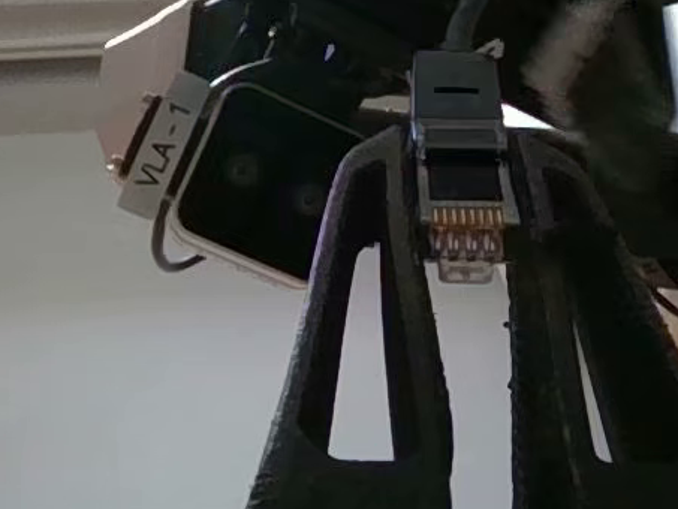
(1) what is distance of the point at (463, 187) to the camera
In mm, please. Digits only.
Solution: 123
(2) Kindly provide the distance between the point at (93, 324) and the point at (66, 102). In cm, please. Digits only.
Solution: 85.0
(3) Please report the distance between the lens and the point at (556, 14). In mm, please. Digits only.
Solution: 201
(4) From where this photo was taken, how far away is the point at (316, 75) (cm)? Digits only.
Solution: 25.4
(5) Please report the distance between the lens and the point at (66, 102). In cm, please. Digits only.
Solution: 274.8
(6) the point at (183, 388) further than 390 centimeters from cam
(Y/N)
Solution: N
